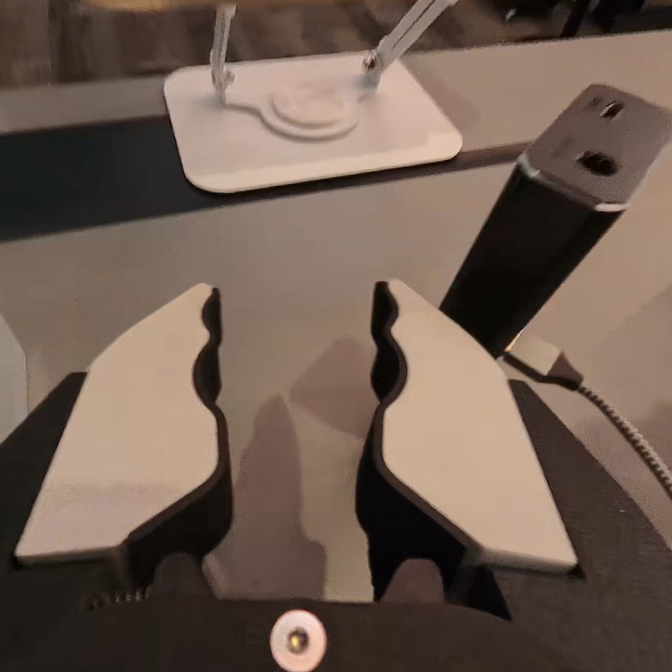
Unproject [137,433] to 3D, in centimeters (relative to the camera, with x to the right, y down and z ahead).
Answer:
(-3.5, 1.6, 7.7)

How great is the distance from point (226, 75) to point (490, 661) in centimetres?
40.6

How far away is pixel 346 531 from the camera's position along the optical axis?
0.703 feet

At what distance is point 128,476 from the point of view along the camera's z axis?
0.070 m

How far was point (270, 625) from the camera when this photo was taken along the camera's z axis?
0.169 ft

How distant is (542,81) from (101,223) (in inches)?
16.92

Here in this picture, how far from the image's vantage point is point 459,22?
6.921ft

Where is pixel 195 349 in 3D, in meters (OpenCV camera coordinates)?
(-0.031, 0.003, 0.096)

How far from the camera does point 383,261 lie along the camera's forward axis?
305mm

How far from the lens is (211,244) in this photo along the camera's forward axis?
11.62 inches

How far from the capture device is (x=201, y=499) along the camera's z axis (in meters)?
0.068

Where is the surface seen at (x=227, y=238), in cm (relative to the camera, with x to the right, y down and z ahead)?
(-7.5, -6.6, 30.0)

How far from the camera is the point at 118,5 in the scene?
20.7 centimetres

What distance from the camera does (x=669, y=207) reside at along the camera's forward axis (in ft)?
1.219
